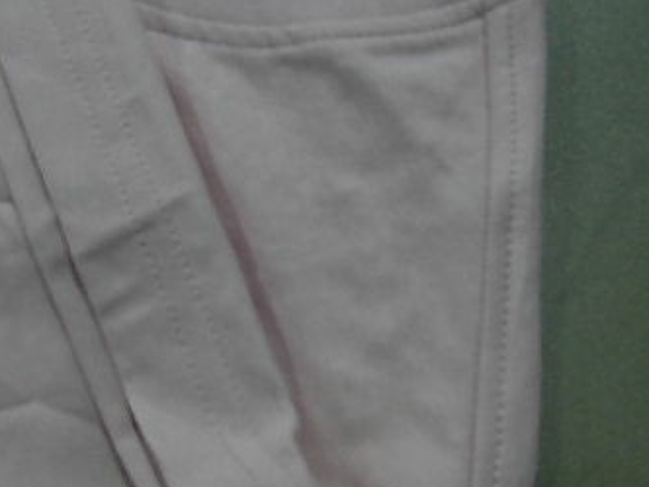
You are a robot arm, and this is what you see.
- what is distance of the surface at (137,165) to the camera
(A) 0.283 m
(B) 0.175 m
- (B)
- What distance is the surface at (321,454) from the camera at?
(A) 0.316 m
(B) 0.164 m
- (B)
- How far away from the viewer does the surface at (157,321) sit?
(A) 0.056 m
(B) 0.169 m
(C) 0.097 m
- (B)
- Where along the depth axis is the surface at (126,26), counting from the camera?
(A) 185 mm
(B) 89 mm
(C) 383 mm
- (A)
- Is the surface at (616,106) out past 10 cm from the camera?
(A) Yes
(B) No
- (A)
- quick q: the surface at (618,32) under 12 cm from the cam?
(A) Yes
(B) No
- (B)
